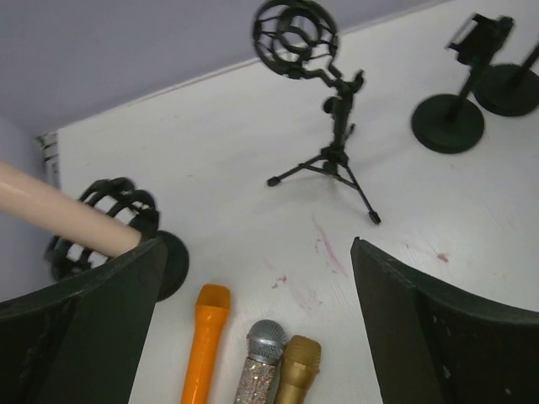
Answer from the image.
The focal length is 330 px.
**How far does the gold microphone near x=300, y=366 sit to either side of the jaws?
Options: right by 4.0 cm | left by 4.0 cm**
right by 4.0 cm

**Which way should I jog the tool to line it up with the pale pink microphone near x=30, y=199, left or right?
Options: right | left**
left

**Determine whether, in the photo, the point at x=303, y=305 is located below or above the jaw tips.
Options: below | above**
below

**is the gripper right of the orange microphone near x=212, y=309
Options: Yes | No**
Yes

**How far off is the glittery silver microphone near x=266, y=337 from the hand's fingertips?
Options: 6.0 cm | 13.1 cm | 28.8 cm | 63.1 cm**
28.8 cm

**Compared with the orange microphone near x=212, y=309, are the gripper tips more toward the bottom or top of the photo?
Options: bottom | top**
top

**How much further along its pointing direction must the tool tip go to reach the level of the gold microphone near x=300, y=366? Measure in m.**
0.021 m

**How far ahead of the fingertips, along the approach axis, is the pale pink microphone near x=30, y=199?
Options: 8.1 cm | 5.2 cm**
8.1 cm

